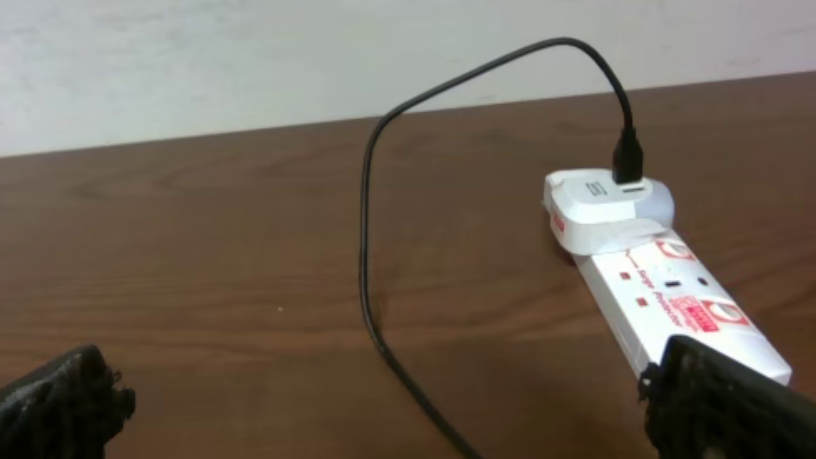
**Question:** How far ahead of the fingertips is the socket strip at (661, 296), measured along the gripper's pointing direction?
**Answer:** 0.176 meters

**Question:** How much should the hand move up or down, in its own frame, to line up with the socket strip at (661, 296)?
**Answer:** down: 0.102 meters

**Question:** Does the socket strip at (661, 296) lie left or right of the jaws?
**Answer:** right

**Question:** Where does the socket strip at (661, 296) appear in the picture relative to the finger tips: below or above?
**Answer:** above

